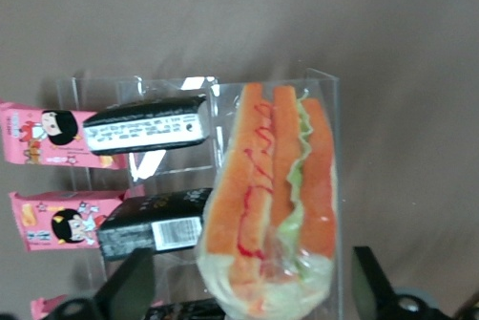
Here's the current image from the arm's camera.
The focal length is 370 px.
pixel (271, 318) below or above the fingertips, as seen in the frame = below
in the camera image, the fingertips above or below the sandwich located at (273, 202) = below
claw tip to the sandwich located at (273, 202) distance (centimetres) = 2.6
